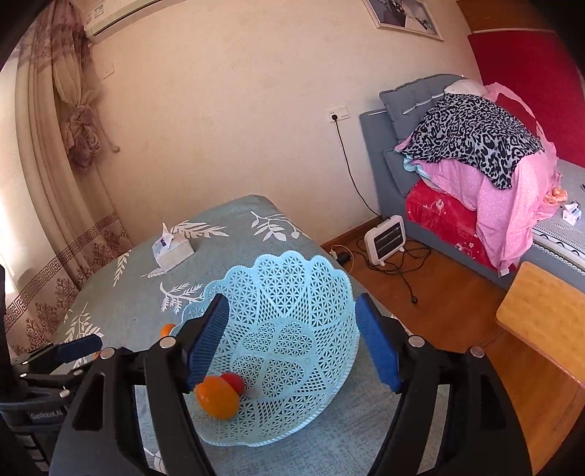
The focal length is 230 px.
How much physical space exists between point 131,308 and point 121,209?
1.030 m

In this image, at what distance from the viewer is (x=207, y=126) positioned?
3.644 ft

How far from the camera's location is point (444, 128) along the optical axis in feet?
3.235

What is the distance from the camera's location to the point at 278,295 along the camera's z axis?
273mm

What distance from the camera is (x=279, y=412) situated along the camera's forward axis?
0.509 feet

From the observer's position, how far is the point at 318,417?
14.0 cm

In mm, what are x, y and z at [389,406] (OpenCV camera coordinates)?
(79, 132, 129)

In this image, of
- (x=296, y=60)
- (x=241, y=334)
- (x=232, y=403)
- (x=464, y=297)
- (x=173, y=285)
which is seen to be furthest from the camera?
(x=296, y=60)

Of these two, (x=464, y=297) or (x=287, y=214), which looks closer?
(x=464, y=297)

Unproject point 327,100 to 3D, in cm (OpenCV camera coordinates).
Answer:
(24.3, -91.2, 125.8)

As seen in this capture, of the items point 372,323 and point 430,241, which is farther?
point 430,241

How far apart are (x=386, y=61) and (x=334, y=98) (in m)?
0.666

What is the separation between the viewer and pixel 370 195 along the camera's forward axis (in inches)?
63.45

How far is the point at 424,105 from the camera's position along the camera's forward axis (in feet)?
3.833

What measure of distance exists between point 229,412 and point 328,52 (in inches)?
69.07

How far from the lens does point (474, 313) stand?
0.789 meters

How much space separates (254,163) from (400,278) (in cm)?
109.8
